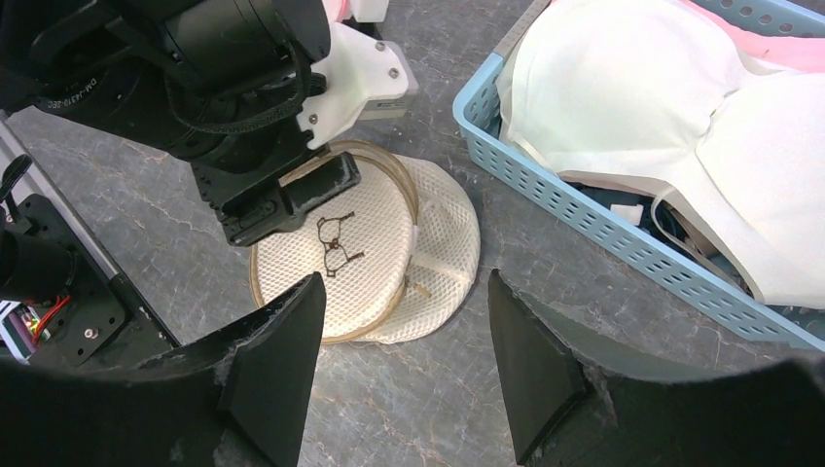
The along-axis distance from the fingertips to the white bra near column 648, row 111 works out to 0.171 metres.
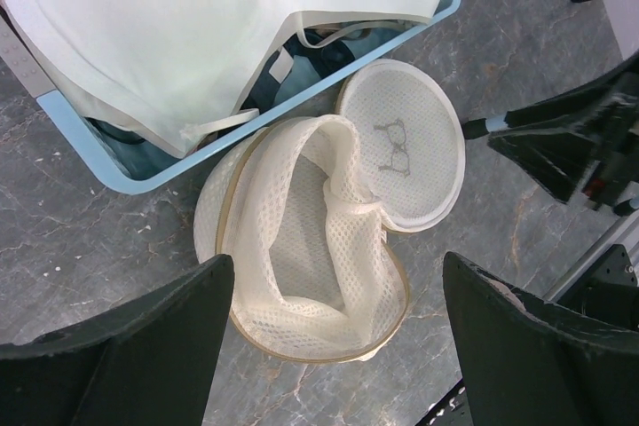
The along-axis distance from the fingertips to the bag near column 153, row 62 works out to 0.126 metres.
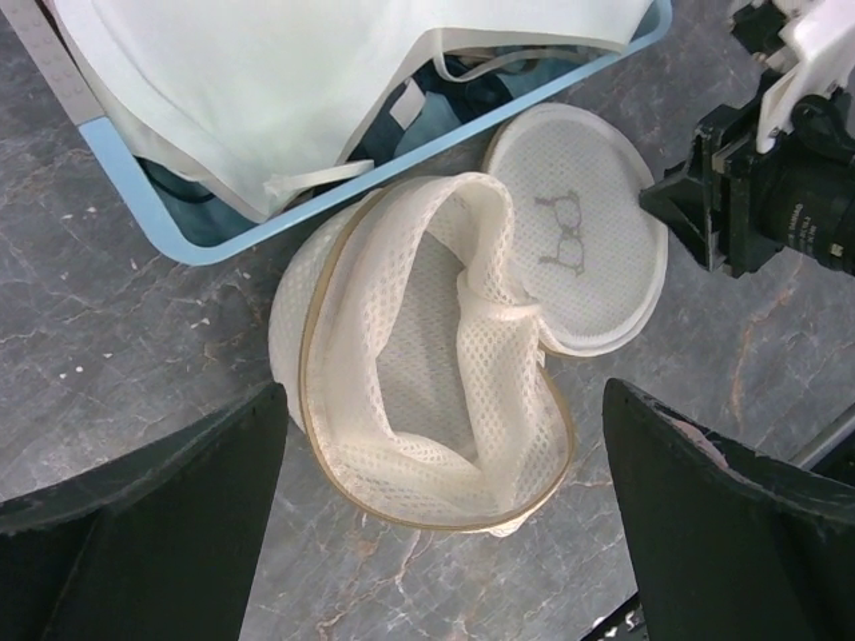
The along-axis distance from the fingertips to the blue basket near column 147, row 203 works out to 0.091 metres.
